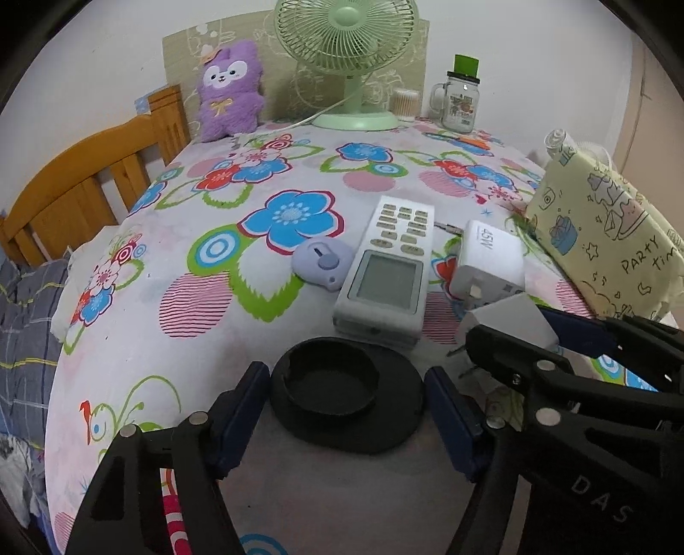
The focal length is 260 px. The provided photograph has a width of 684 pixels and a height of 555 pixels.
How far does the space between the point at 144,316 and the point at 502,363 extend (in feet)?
0.671

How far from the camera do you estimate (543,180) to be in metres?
0.168

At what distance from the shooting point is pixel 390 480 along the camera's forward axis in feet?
0.299

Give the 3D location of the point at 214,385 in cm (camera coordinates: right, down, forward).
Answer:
(-6.6, 4.4, 11.6)

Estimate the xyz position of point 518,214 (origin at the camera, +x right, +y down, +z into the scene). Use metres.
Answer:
(0.188, -0.090, 0.229)

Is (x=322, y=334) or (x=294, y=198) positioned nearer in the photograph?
(x=322, y=334)

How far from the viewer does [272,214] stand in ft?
0.686

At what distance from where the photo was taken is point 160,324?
0.138 m

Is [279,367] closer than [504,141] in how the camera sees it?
Yes

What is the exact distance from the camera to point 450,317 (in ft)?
0.477

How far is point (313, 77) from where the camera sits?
418 millimetres

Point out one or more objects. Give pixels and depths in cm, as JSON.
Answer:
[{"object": "white charger", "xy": [509, 318], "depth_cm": 11.2}, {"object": "black dish", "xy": [346, 397], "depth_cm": 11.1}]

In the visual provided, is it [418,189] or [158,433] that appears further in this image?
[418,189]

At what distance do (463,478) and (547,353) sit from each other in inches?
2.59

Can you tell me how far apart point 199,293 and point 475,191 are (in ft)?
0.938

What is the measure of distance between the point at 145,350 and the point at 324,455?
0.122 m

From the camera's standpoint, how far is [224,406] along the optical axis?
8.0 cm

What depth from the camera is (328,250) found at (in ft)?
0.546
